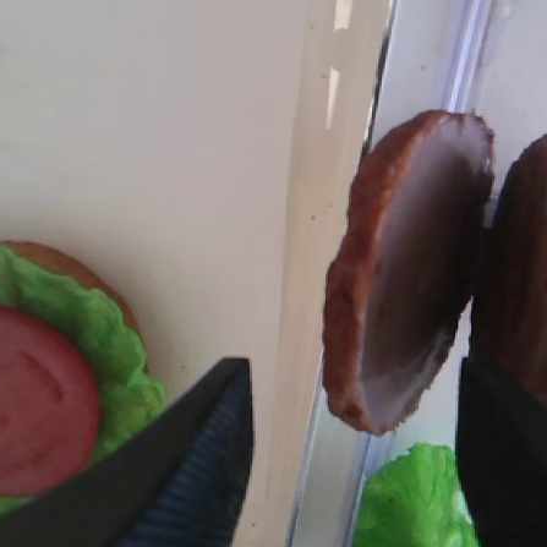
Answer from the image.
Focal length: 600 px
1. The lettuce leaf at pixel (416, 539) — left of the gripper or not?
no
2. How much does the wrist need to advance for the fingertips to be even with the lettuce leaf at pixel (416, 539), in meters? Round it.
about 0.07 m
